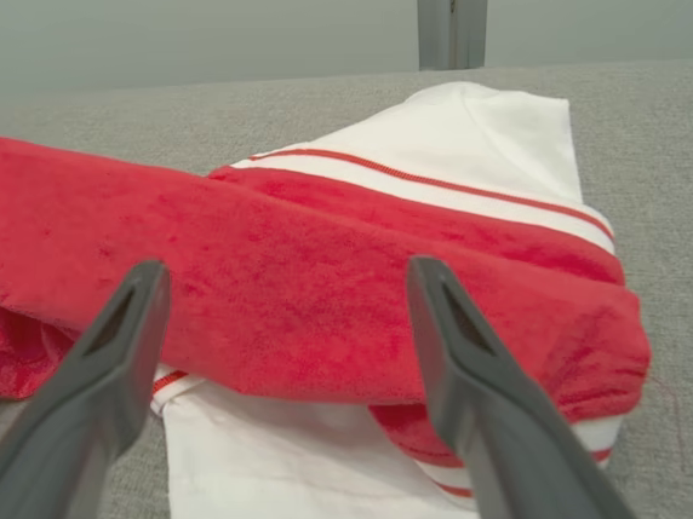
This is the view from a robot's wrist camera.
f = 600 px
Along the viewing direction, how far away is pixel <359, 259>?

175 millimeters.

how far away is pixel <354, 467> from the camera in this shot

181 millimeters.

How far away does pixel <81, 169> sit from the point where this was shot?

204 millimeters.

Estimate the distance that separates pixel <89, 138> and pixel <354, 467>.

298 millimeters.

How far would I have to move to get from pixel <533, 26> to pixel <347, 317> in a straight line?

602 millimeters.

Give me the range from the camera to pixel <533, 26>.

670 millimeters.

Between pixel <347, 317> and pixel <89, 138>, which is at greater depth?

Pixel <89, 138>.

